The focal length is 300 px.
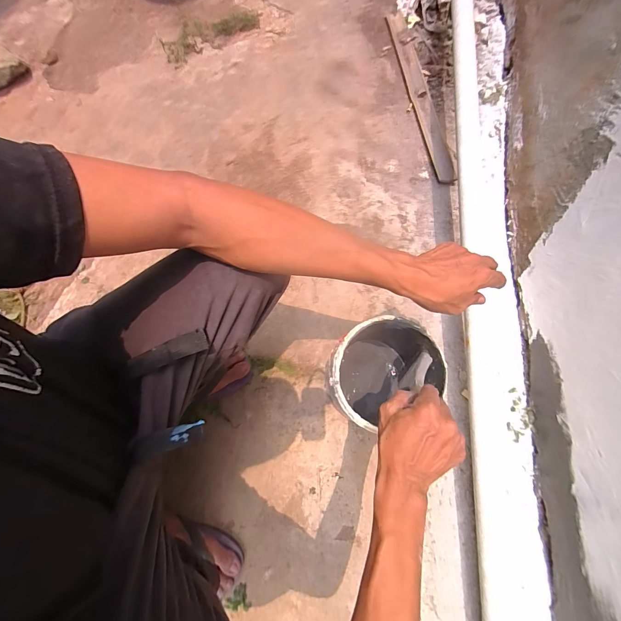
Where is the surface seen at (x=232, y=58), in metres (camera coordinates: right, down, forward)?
(-0.223, -0.718, 0.856)

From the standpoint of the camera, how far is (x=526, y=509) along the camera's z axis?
0.55m

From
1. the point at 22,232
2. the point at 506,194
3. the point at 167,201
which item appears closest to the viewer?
the point at 22,232

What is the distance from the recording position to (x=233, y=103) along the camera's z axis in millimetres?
812

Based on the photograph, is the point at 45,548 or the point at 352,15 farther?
the point at 352,15

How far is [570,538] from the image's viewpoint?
489mm

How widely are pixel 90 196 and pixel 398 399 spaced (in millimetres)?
352

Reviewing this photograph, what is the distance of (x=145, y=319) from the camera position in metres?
0.34

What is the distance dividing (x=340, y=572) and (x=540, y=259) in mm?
694

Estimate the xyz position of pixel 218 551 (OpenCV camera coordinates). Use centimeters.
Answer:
(-15.9, 41.4, 51.2)

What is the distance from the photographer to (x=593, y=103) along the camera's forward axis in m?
0.52

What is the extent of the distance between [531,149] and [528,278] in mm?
292

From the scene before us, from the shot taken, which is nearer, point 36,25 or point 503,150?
point 503,150

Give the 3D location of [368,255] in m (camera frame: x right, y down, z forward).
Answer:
(0.060, -0.057, 0.315)

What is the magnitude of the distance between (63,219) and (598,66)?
0.80m

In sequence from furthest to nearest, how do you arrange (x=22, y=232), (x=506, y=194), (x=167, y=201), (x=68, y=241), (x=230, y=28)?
(x=230, y=28) > (x=506, y=194) > (x=167, y=201) > (x=68, y=241) > (x=22, y=232)

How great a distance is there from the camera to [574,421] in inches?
19.30

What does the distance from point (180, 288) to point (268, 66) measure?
2.836 ft

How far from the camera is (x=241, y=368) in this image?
60.8 cm

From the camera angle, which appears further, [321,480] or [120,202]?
[321,480]

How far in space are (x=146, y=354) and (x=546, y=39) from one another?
0.97 meters

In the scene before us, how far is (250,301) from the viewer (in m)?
0.33

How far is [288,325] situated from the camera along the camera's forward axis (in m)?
0.66
